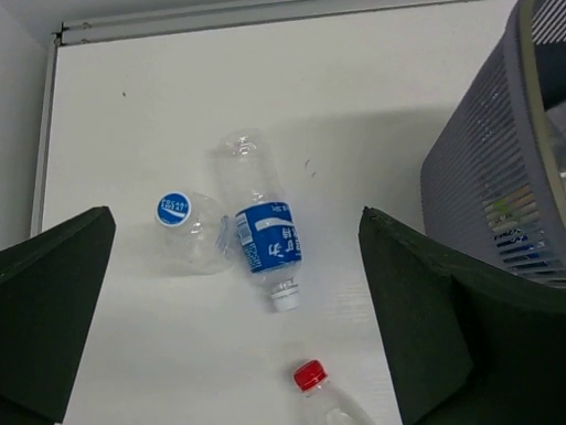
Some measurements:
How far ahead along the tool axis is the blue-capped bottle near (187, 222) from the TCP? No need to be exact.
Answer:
About 10 centimeters.
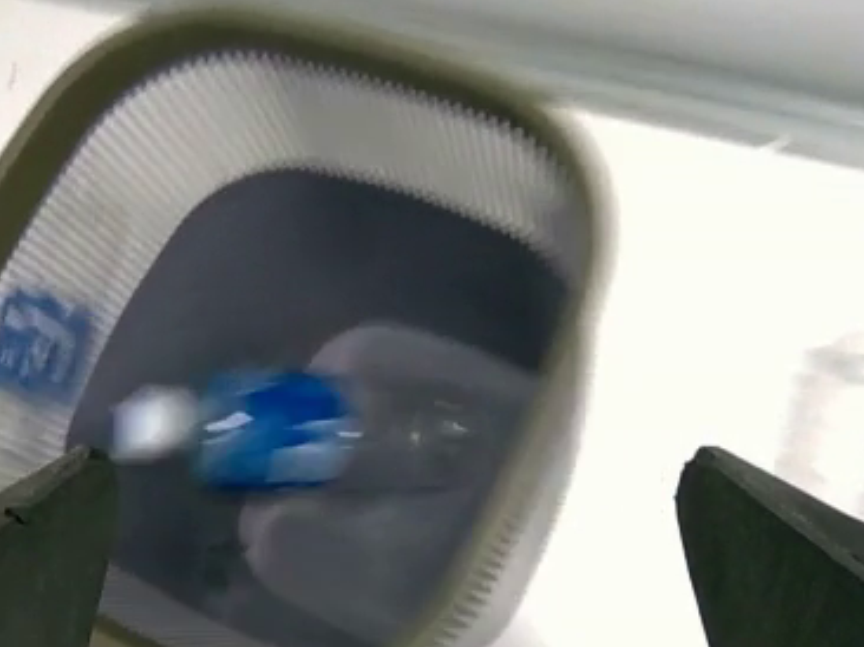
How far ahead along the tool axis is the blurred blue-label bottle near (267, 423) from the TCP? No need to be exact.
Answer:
About 20 centimeters.
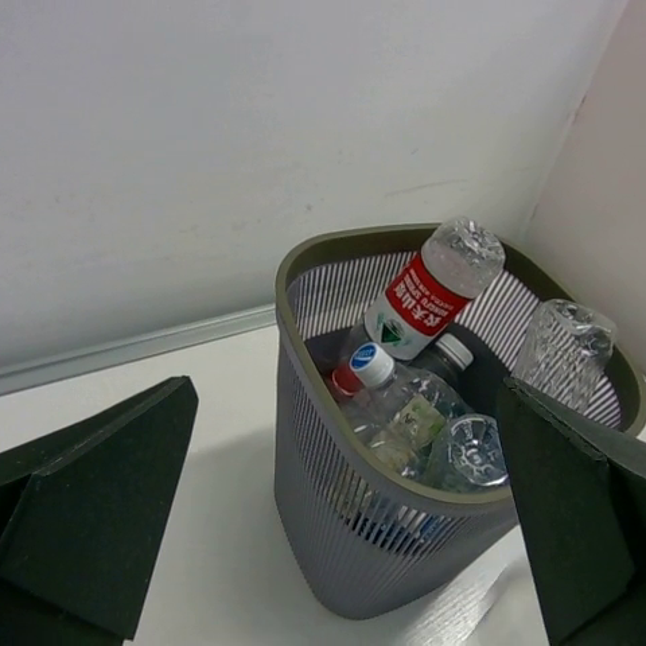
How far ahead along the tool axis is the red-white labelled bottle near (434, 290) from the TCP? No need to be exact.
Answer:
About 21 centimeters.
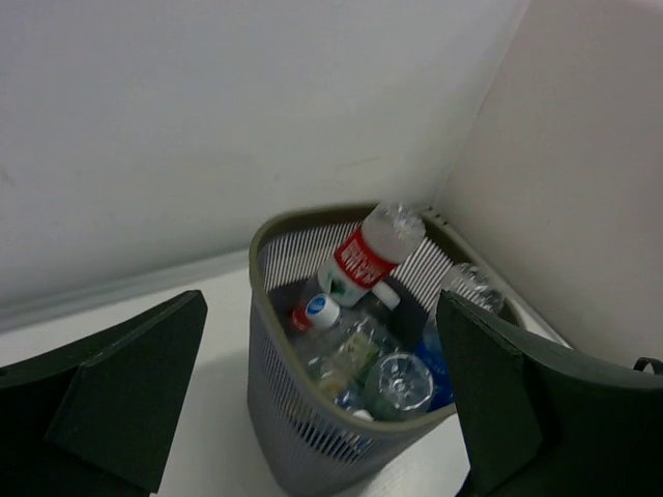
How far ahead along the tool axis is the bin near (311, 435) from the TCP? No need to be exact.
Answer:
About 2 centimeters.
